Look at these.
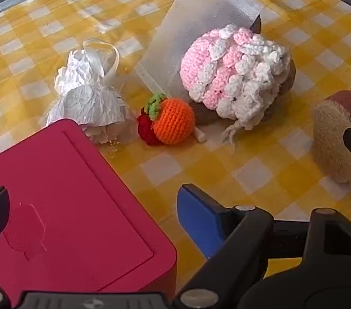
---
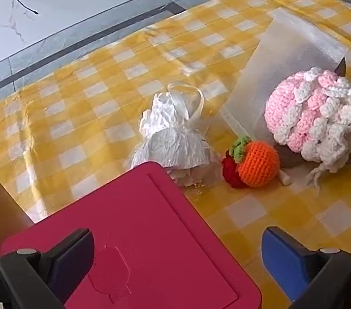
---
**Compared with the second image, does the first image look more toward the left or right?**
right

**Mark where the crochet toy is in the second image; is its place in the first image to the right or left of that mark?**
left

